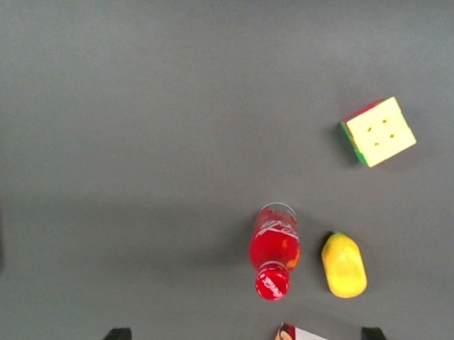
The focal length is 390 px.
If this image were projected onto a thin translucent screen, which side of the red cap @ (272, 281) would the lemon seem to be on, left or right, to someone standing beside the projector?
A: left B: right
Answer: B
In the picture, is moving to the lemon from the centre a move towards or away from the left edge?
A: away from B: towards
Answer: A
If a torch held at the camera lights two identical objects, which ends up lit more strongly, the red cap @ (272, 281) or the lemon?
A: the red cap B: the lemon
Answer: A
